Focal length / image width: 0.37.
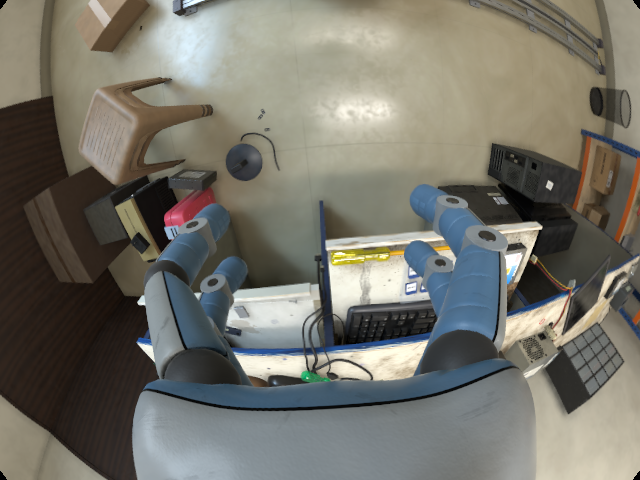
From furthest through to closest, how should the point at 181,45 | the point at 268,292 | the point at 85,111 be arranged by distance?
the point at 85,111 > the point at 181,45 > the point at 268,292

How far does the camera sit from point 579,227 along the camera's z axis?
0.789m

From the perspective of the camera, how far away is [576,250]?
0.820m

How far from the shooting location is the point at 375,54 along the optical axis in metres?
0.713

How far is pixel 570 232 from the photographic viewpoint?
29.12 inches

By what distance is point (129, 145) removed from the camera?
472 mm

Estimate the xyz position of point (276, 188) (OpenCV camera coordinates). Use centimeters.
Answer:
(-18.9, -22.4, 100.6)

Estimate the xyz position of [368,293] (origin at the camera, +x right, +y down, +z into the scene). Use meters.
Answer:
(0.094, 0.103, 0.445)

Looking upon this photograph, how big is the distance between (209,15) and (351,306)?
1176 millimetres

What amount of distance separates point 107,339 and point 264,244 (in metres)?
1.273

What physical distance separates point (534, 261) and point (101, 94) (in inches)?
52.91

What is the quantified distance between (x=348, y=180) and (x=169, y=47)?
1024 millimetres

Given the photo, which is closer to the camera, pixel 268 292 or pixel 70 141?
pixel 268 292

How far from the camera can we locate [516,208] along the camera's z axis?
35.54 inches

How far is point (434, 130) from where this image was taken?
34.26 inches

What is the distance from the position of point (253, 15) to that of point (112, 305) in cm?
195.1

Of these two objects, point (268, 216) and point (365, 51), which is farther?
point (268, 216)

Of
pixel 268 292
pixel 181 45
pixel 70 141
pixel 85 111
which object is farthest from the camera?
pixel 70 141

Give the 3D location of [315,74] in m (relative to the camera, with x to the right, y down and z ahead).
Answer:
(-0.017, -0.636, 0.761)

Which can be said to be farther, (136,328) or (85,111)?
(136,328)

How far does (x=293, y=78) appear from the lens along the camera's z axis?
76.7 centimetres

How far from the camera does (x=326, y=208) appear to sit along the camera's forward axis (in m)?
1.061

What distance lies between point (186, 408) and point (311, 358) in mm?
420
